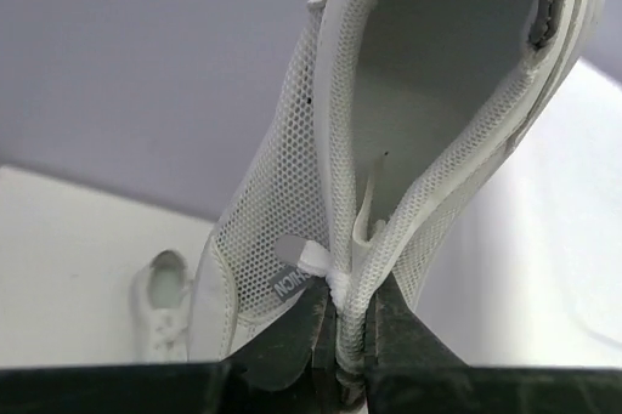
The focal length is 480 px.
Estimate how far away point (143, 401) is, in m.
0.03
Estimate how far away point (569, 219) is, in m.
0.32
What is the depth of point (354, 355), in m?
0.11
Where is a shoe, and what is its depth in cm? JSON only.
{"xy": [444, 33], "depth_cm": 12.4}
